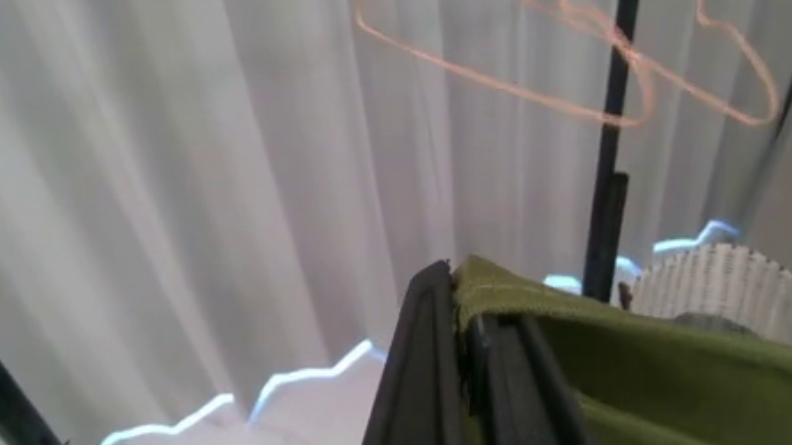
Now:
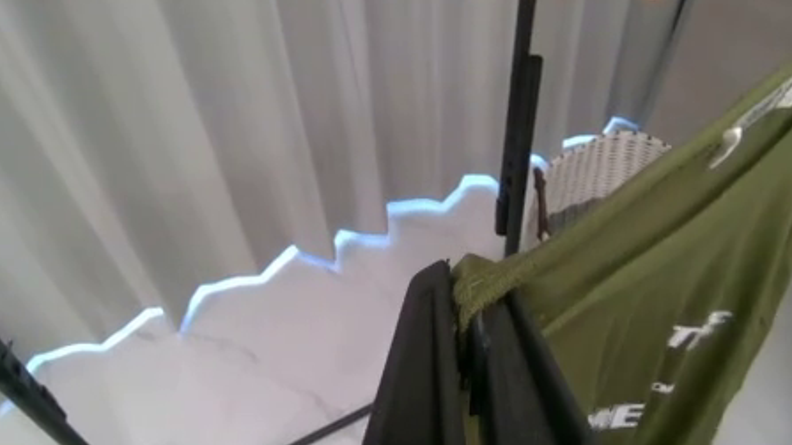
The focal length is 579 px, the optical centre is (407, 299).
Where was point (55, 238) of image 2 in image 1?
[140, 323]
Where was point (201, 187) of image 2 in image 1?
[280, 280]
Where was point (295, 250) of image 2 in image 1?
[368, 345]
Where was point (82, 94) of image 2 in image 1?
[178, 192]
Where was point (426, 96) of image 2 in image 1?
[509, 198]
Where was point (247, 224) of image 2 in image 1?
[322, 317]
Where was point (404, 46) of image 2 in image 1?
[489, 151]
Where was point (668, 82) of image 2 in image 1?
[772, 188]
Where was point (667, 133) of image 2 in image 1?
[771, 241]
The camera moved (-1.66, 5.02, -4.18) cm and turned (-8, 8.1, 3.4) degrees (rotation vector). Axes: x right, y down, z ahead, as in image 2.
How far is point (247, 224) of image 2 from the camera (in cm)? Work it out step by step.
In image 1: (322, 317)
Lens distortion: small
Corrected for the turn = (322, 317) rotated by (8, -8.1, -3.4) degrees = (234, 243)
Shift in y = 243 − 224 = 19 px
Pixels from centre = 243 − 299 = -56 px
Depth = (focal length × move down − pixels from centre × move ahead) ÷ shift = (579 × 5.02 − (-56) × (-4.18)) ÷ 19 = (2906.58 − 234.08) ÷ 19 = 2672.5 ÷ 19 = 140.7 cm
